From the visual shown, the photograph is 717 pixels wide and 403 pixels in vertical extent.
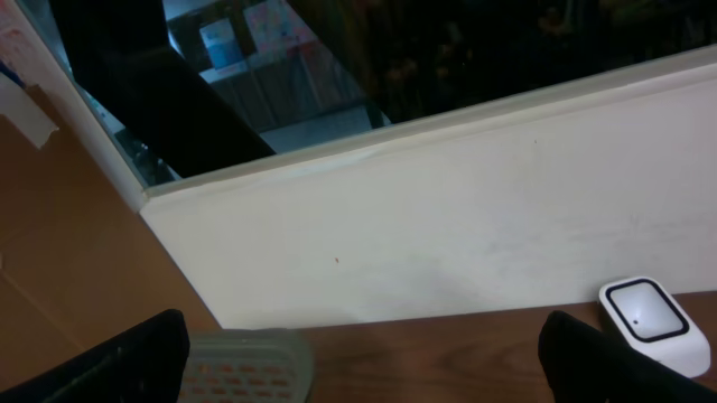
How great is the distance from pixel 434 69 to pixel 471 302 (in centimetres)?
41.8

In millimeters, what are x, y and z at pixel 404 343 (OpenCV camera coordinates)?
(82, 262, 674)

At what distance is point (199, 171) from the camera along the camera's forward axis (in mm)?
678

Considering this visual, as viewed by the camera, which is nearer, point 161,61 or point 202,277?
point 161,61

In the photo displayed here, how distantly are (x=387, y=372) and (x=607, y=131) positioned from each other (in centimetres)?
50.8

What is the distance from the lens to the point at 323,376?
2.194ft

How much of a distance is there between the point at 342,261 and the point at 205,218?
0.876ft

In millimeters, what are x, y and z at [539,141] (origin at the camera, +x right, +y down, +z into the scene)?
(249, -85, 505)

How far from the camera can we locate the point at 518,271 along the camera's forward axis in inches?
24.48

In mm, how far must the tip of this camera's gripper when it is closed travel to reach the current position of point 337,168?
494

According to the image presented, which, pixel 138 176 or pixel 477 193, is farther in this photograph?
pixel 138 176

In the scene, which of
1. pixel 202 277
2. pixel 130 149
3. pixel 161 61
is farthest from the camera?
pixel 202 277

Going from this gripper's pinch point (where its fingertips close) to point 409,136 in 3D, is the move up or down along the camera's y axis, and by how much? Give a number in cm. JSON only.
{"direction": "up", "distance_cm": 13.2}

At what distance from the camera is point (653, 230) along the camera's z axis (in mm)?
544

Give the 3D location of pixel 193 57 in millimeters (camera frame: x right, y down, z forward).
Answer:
(-264, -229, 570)

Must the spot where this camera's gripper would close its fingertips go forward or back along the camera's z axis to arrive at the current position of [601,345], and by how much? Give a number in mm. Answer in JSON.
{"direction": "back", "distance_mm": 23}

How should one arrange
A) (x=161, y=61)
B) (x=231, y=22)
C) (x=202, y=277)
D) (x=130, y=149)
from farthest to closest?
(x=202, y=277)
(x=130, y=149)
(x=161, y=61)
(x=231, y=22)

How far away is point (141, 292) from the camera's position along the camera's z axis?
2.173ft

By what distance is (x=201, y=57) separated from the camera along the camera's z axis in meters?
0.568

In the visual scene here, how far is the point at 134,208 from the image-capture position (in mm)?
686

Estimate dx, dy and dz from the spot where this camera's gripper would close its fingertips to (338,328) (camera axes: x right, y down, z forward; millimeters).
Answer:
(-44, 229, 660)

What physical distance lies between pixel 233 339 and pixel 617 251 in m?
0.582

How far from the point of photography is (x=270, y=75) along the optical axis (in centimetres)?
56.6

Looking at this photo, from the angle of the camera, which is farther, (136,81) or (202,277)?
(202,277)

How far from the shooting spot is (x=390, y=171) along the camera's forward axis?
0.568 meters

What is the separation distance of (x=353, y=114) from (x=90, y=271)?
0.498m

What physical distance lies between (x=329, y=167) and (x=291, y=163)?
0.065 metres
